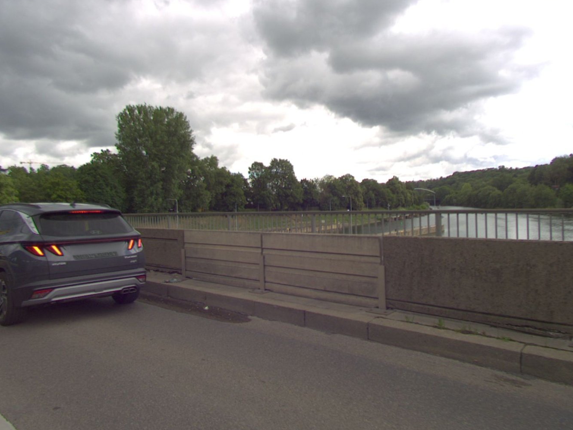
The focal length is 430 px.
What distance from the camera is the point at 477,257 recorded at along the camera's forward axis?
14.3ft

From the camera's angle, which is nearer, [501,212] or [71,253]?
[71,253]

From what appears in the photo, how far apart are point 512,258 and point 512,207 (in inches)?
64.0

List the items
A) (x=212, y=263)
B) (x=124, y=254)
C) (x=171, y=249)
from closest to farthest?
(x=124, y=254) < (x=171, y=249) < (x=212, y=263)

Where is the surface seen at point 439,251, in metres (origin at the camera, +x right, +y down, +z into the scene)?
(1.67, 0.38, 4.62)

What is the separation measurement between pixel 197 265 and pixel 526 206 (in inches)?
208

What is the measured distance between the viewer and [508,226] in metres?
5.53

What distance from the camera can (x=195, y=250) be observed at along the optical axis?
774cm

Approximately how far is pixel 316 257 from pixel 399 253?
1269mm

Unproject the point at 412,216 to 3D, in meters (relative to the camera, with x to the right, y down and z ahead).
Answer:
(1.92, 0.01, 6.47)

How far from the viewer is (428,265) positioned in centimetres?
474

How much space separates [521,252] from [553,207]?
61.6 inches

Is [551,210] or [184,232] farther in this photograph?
[184,232]

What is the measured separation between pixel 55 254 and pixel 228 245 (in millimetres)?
2666

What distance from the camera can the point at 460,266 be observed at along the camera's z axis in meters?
4.49

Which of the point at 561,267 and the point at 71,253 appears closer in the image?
the point at 561,267

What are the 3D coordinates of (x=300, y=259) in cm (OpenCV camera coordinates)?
(20, 61, 603)

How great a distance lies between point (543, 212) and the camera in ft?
17.3

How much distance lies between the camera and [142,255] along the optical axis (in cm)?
559

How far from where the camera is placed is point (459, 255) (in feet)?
14.7

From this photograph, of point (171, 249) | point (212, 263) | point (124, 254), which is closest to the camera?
point (124, 254)

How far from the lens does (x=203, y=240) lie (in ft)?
24.8

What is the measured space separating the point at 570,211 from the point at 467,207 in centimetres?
130
